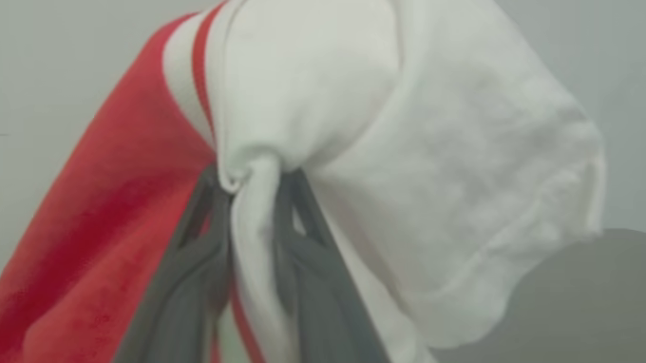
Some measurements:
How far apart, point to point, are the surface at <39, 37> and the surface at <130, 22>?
My estimate is 7.3 cm.
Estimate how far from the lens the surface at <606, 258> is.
About 58.8 cm from the camera.
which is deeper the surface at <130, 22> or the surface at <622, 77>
The surface at <622, 77> is further away.
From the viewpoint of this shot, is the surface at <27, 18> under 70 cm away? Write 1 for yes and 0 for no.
1
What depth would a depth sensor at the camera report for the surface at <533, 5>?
The surface at <533, 5> sits about 55.8 cm away.
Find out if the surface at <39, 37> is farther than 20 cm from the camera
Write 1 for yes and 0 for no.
1
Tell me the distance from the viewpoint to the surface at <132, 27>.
37.4 cm or so.
